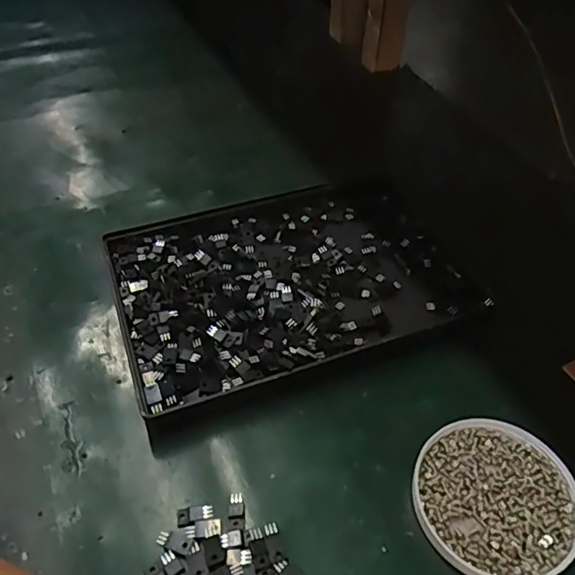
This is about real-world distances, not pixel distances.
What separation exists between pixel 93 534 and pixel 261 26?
770 millimetres

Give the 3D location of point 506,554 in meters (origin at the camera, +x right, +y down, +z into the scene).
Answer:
(0.127, 0.155, 0.313)

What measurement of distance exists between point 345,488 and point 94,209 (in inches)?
14.60

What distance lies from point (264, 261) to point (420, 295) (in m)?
0.14

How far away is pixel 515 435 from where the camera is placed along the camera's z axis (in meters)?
0.36

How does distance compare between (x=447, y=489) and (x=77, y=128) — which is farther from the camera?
(x=77, y=128)

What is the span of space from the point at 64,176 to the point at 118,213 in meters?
0.08

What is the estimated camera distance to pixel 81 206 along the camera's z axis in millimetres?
548

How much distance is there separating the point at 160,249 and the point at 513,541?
344 mm

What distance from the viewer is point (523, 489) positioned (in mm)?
342

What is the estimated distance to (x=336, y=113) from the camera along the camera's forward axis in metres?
0.73

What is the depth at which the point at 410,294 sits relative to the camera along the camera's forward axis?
0.46 m

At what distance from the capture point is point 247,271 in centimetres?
47.2

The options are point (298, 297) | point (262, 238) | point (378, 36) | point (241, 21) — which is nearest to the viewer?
point (298, 297)

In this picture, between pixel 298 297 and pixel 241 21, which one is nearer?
pixel 298 297

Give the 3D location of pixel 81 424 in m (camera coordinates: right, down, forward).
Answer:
(-0.145, 0.096, 0.381)

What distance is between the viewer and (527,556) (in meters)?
0.31

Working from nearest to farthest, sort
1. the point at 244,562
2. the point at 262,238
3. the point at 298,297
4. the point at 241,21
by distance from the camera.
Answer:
the point at 244,562
the point at 298,297
the point at 262,238
the point at 241,21

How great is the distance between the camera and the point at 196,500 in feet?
1.12

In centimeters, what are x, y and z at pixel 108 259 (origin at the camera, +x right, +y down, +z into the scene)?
(-15.3, -2.4, 46.0)

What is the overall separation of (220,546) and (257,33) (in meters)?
0.76

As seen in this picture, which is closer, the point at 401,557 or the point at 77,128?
the point at 401,557

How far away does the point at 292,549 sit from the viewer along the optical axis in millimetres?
319
